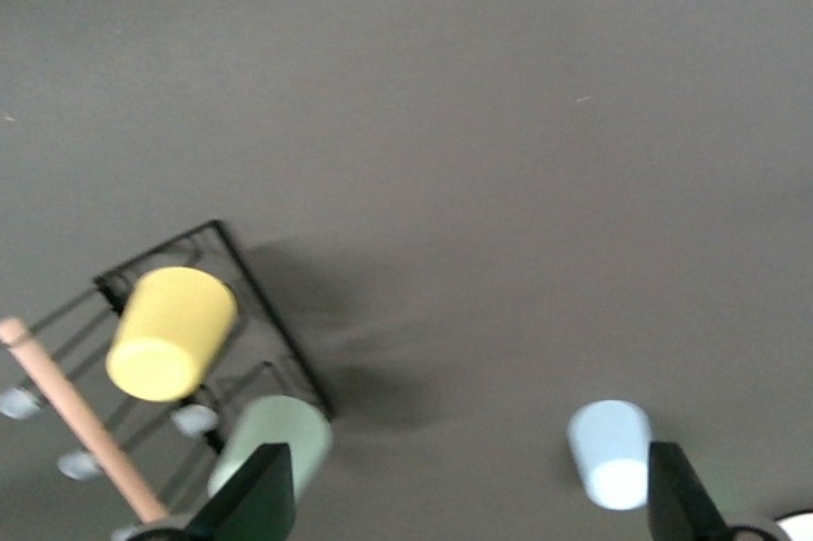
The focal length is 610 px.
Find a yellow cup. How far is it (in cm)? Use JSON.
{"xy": [179, 315], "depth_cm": 44.3}
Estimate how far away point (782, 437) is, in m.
0.630
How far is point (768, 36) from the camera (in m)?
0.497
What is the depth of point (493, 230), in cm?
55.1
